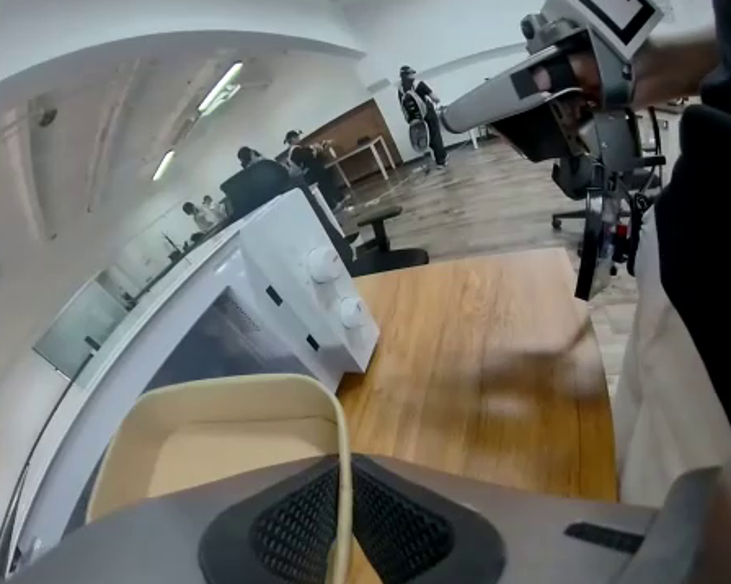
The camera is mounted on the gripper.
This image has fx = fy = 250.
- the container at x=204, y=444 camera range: 0.120 m
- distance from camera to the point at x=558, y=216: 1.563 m
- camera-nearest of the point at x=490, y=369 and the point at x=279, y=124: the point at x=490, y=369
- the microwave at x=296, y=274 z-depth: 0.246 m
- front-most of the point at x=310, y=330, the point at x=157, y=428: the point at x=157, y=428
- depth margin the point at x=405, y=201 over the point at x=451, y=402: 2.981 m
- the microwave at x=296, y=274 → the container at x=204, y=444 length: 0.174 m
